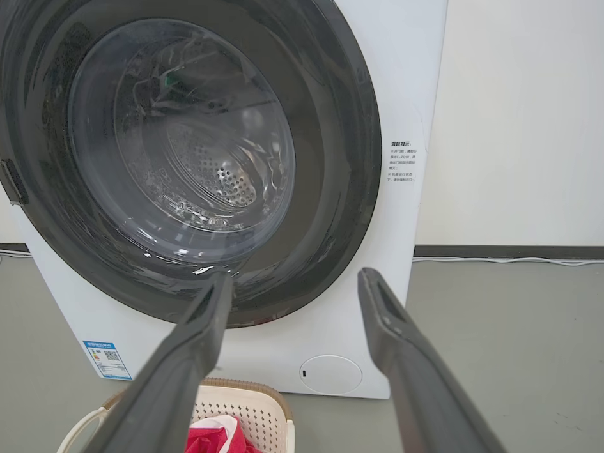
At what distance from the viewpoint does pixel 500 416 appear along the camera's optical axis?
504 millimetres

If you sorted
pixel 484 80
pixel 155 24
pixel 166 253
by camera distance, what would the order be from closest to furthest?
pixel 155 24, pixel 166 253, pixel 484 80

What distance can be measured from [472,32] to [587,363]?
728mm

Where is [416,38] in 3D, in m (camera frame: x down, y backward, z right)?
(-0.187, -0.325, 0.113)

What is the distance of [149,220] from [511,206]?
0.92 metres

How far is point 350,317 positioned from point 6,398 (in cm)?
82.6

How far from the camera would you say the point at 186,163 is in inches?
17.95

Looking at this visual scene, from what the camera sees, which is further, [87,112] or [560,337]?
[560,337]

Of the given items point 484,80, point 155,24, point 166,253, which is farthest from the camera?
point 484,80

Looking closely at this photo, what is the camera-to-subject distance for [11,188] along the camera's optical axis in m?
0.41

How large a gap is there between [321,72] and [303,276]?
24.4 centimetres

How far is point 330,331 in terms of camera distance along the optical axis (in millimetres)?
519

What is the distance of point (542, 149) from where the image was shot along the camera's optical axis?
81.9 centimetres

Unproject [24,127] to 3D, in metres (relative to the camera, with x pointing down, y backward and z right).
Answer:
(-0.130, -0.396, -0.363)

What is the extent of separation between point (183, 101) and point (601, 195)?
1.06m

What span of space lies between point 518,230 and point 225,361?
88.4 centimetres

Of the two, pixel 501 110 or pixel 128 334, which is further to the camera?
pixel 501 110

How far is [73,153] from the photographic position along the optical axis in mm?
435

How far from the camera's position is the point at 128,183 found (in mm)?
460

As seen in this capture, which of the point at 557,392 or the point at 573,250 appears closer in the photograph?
the point at 557,392

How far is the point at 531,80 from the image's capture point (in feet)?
2.48

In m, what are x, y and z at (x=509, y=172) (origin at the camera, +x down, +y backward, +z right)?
(-0.144, -0.854, 0.551)

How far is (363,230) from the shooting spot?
1.220 feet
